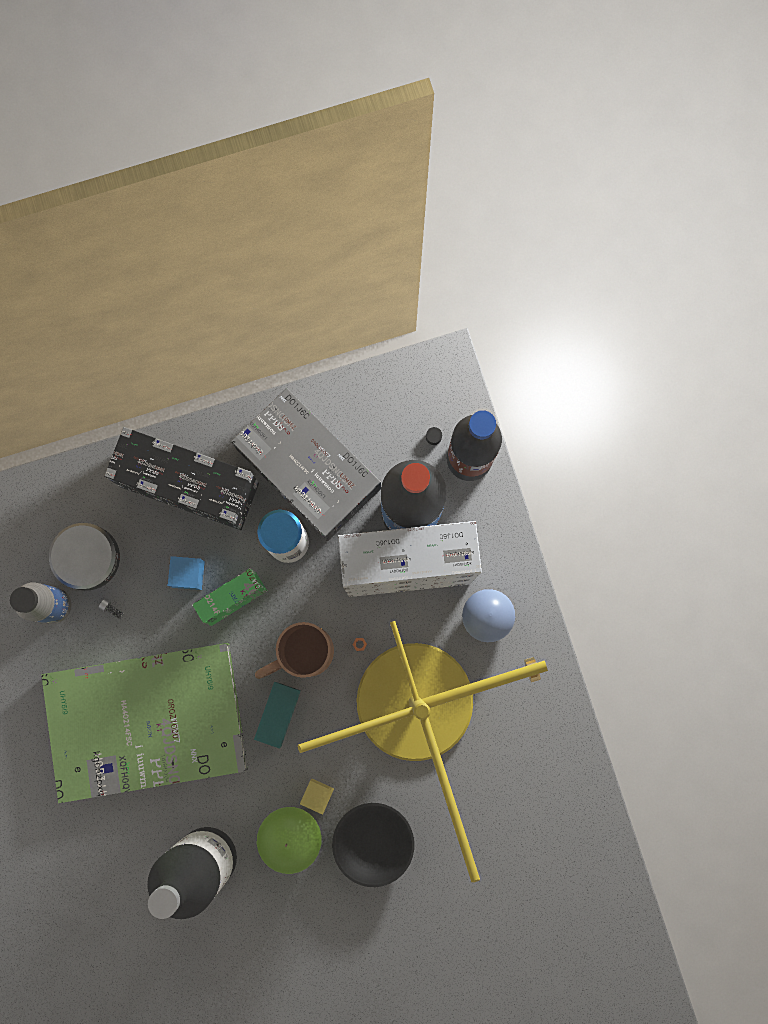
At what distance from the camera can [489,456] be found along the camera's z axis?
145.0 centimetres

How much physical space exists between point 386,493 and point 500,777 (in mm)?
416

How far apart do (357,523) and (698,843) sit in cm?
108.0

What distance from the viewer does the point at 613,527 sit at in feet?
7.621

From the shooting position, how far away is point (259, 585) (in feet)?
4.938

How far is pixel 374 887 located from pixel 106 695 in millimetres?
414

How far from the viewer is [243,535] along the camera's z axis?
158.7 centimetres

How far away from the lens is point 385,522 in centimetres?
153.6

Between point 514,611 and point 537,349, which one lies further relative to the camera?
point 537,349

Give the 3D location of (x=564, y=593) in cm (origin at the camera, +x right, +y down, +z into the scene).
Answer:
(34.1, 15.4, 230.7)

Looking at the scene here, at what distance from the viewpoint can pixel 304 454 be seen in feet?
5.042

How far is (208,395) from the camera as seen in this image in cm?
235.9

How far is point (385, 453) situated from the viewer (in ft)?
5.248

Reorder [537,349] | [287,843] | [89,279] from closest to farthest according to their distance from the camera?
1. [287,843]
2. [89,279]
3. [537,349]

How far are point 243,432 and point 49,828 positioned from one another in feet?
1.827

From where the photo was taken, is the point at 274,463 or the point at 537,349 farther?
the point at 537,349

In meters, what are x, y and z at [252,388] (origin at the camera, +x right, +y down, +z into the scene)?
(-0.254, -0.239, 2.360)

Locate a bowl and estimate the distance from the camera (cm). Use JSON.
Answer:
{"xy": [373, 845], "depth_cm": 153.2}
